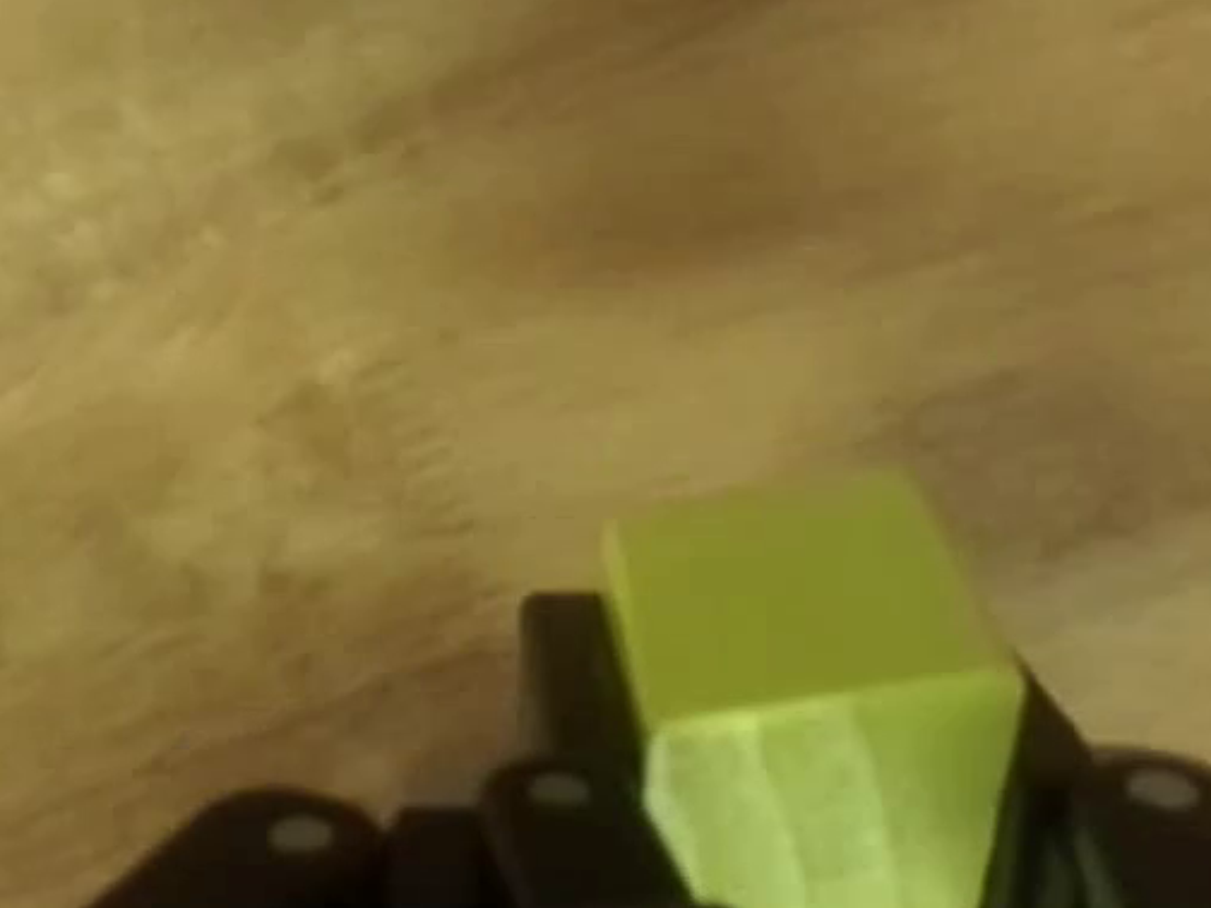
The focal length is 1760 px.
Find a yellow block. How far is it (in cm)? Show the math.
Location: (834, 822)
Endpoints: (643, 758), (1025, 696)
Size in the image = √((1025 - 643)² + (758 - 696)²) = 387 px
Physical size ≈ 3.1 cm
Depth = focal length × physical size / size in the image = 1760 × 3.1 / 387 = 14.1 cm
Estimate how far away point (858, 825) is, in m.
0.141
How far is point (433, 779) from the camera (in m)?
0.231
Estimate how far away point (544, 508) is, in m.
0.212
